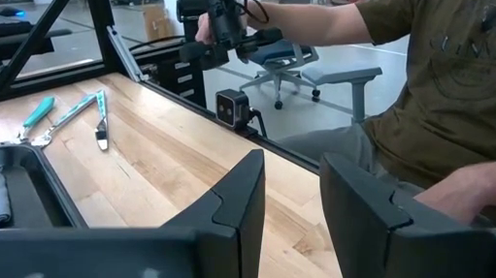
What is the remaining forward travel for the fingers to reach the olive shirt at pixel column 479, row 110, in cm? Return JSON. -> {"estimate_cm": 31.1}
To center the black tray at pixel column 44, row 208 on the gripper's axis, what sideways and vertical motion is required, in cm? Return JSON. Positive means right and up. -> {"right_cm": -23.6, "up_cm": -15.1}
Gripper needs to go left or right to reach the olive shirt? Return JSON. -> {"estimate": "right"}
